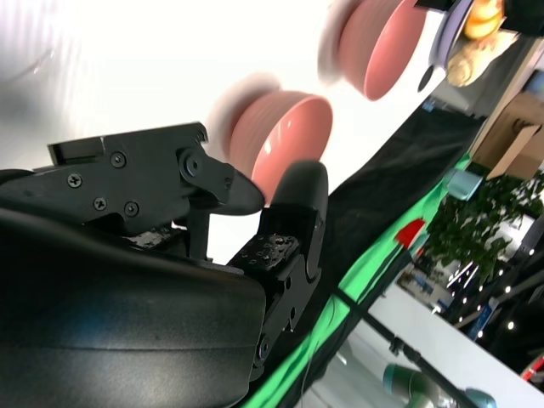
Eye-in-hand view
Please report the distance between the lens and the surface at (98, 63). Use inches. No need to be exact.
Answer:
8 inches.
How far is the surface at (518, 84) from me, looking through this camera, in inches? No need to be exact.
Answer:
63 inches.
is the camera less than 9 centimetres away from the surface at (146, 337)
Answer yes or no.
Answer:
Yes.
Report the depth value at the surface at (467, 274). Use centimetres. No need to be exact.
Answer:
519 centimetres.
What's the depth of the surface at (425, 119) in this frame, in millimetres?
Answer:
984 millimetres.
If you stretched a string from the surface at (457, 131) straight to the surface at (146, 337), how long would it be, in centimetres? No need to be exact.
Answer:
110 centimetres.
